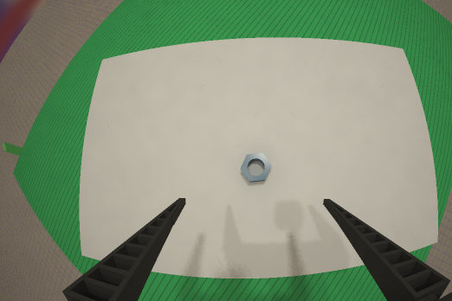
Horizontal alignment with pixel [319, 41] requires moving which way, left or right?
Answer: Looks like right.
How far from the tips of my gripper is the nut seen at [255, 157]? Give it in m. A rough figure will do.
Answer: Something like 0.15m.
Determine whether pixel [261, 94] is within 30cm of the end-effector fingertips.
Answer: yep
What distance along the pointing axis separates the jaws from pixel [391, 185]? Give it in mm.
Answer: 140mm along the approach axis.
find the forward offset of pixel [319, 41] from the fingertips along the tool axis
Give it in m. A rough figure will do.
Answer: Still 0.26m.
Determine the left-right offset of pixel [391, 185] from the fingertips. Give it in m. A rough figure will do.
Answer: Best guess: 0.24m to the right.
